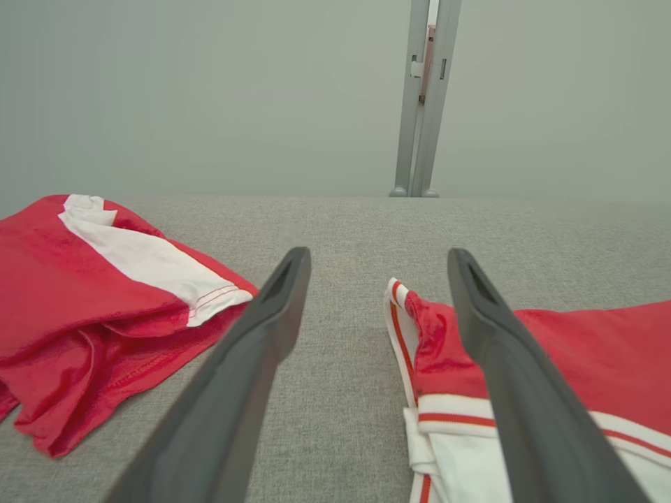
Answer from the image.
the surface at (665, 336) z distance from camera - 0.22 m
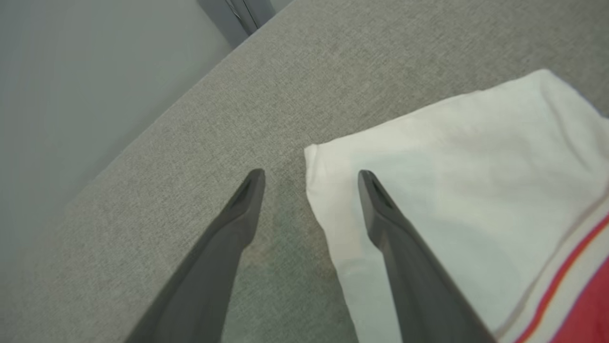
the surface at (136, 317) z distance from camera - 0.13 m
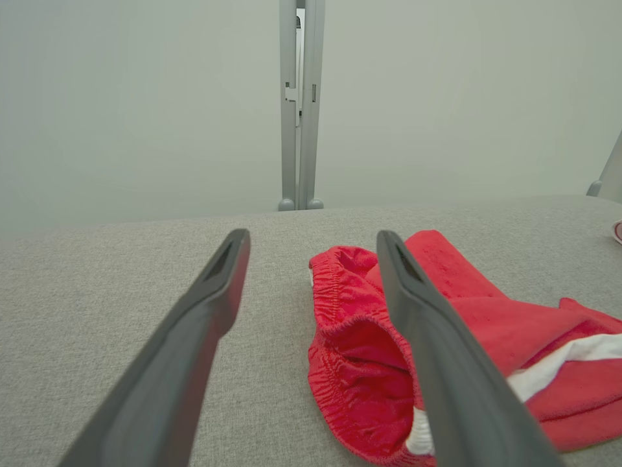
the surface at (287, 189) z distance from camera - 0.77 m
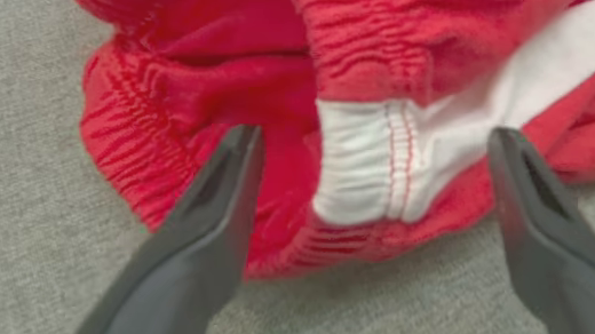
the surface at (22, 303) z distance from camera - 0.13 m
